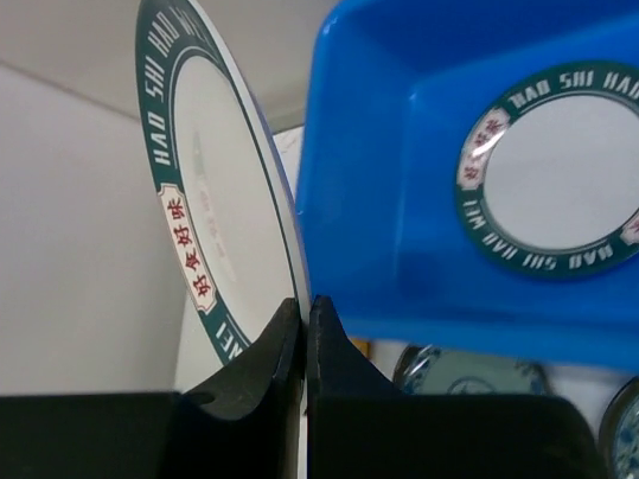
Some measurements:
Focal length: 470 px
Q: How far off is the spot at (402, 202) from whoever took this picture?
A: approx. 0.488 m
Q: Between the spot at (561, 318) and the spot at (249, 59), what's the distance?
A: approx. 0.436 m
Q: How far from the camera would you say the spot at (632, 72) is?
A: approx. 0.354 m
